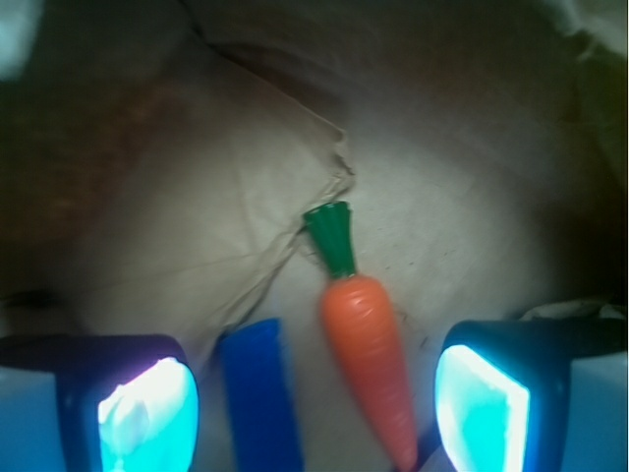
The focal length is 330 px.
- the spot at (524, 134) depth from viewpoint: 12.9 centimeters
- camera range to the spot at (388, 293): 14.9 centimeters
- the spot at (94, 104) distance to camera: 13.5 centimeters
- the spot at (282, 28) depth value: 13.2 centimeters
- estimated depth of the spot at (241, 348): 13.6 centimeters
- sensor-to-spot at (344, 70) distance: 14.5 centimeters
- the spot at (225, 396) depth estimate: 14.6 centimeters
